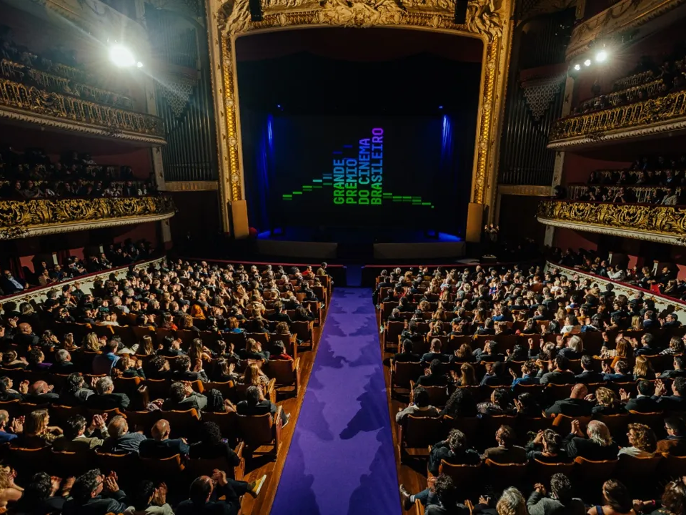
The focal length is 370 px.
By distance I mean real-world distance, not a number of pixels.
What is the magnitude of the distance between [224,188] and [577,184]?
14.1 metres

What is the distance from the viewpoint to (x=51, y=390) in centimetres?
486

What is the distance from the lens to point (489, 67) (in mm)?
14891

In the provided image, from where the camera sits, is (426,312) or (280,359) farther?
(426,312)

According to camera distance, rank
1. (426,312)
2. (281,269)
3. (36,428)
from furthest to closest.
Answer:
(281,269) > (426,312) > (36,428)

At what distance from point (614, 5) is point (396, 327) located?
12393mm

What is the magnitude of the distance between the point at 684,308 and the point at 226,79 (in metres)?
16.9

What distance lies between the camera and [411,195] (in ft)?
61.8

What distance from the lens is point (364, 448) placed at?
470 cm

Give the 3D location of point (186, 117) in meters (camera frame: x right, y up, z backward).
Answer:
(-6.67, 5.96, -15.86)

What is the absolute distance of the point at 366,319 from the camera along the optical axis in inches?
363

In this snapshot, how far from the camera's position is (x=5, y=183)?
9.89 metres

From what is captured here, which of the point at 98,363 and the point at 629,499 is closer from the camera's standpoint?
the point at 629,499

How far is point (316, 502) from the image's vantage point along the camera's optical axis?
3.92 metres

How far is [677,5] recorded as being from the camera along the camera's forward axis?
930 cm

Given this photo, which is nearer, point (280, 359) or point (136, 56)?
point (280, 359)

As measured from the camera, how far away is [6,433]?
378 cm

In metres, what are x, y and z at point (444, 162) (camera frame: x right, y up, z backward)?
(5.23, 4.83, -18.49)

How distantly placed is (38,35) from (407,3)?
40.5 feet

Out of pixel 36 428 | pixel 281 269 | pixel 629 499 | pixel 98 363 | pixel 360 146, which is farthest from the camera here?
pixel 360 146

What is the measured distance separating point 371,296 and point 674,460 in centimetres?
820

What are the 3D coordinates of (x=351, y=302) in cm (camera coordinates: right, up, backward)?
(27, -131, -1048)

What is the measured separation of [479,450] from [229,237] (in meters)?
14.5
